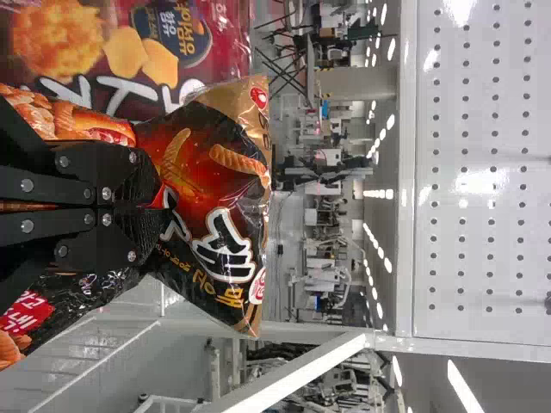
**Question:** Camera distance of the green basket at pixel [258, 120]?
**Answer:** Not visible.

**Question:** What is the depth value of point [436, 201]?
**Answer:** 12.3 inches.

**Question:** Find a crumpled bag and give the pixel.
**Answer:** [215, 172]

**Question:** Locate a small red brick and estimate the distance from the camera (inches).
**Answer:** Not visible.

